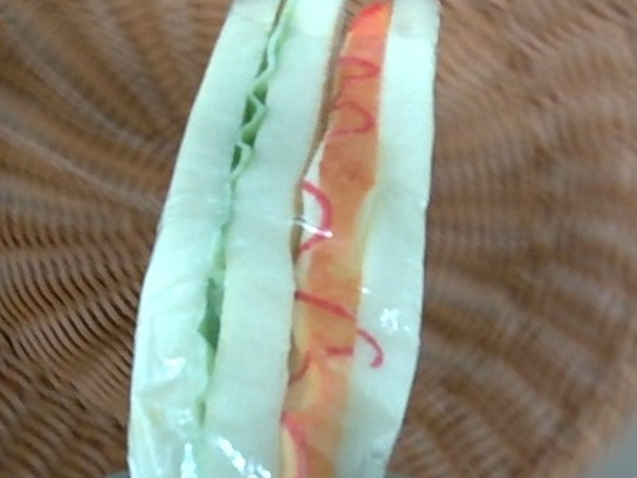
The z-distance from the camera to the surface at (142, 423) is 4 in.
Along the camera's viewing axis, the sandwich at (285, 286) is 4 in out.
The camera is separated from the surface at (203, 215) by 5 in.
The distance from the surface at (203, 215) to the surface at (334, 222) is 1 in.
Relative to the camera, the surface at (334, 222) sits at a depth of 5 in.
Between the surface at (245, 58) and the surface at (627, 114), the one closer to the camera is the surface at (245, 58).
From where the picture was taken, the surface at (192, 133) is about 5 in away.
